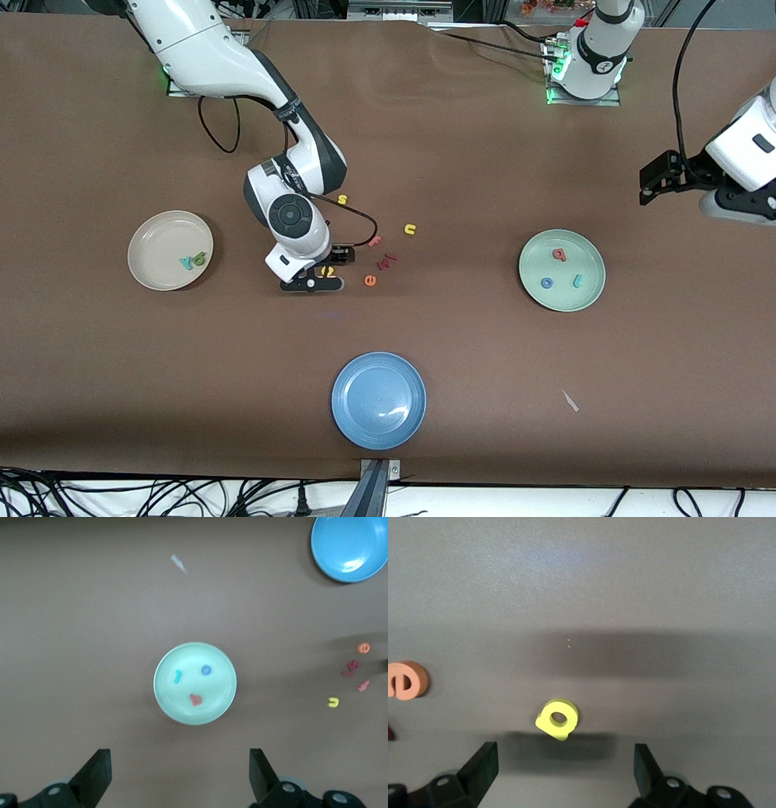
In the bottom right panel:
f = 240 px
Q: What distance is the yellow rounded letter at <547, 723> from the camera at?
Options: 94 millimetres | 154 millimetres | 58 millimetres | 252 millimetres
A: 154 millimetres
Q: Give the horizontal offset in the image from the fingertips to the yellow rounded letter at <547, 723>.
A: 13 millimetres left
